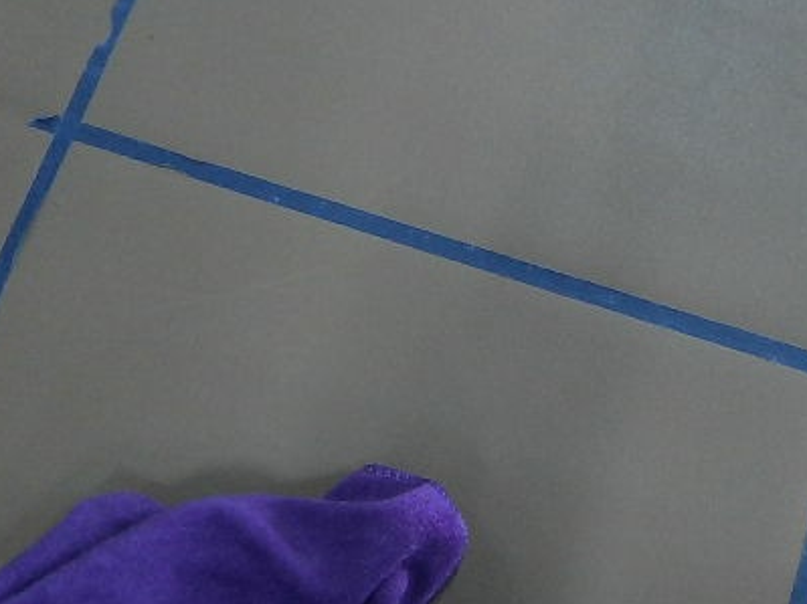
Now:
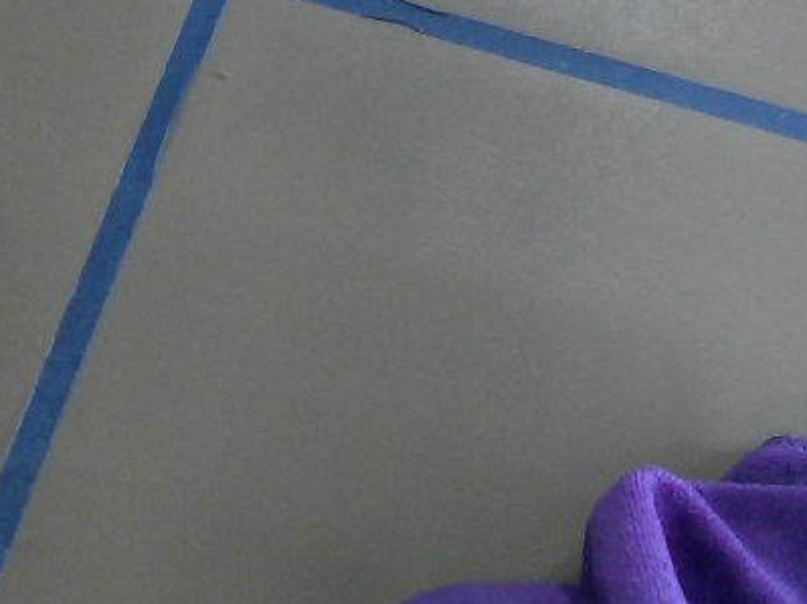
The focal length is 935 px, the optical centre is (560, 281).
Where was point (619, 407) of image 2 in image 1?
[281, 434]
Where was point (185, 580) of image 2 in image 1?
[4, 521]
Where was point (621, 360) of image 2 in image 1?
[288, 404]
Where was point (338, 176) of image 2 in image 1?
[122, 273]
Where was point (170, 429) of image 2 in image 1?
[5, 429]
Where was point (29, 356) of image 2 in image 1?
out of view
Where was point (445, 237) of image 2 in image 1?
[185, 316]
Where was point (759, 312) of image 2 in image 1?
[386, 376]
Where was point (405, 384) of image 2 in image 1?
[147, 411]
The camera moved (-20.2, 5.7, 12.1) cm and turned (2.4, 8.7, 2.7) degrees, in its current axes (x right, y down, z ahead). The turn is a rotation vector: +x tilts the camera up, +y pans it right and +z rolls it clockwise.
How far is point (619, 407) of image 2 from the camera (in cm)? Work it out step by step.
Same point in image 1: (281, 434)
Lens distortion: small
Corrected for the turn = (281, 434) rotated by (-2.4, -8.7, -2.7) degrees = (124, 502)
Disparity in x = 124 − 619 = -495 px
Pixels from centre = 124 − 560 = -436 px
Depth = (focal length × move right − pixels from centre × move ahead) ÷ disparity = (935 × (-20.2) − (-436) × 12.1) ÷ (-495) = (-18887 − (-5275.6)) ÷ (-495) = -13611.4 ÷ (-495) = 27.5 cm
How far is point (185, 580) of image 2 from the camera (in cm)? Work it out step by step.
Same point in image 1: (4, 521)
Lens distortion: small
Corrected for the turn = (4, 521) rotated by (-2.4, -8.7, -2.7) degrees = (-203, 626)
Disparity in x = -203 − 185 = -388 px
Pixels from centre = -203 − 560 = -763 px
Depth = (focal length × move right − pixels from centre × move ahead) ÷ disparity = (935 × (-20.2) − (-763) × 12.1) ÷ (-388) = (-18887 − (-9232.3)) ÷ (-388) = -9654.7 ÷ (-388) = 24.9 cm
